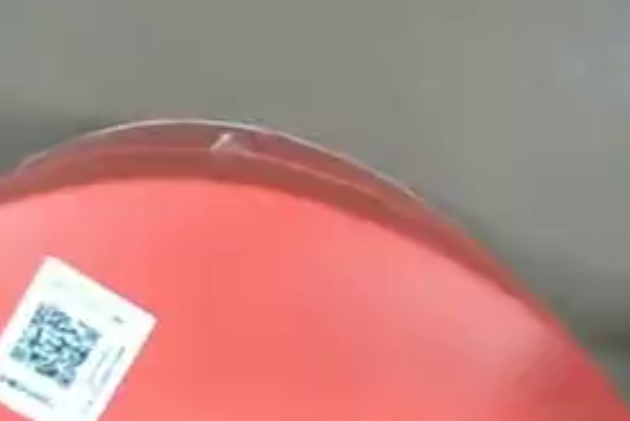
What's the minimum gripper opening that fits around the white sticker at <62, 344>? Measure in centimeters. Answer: 2.0 cm
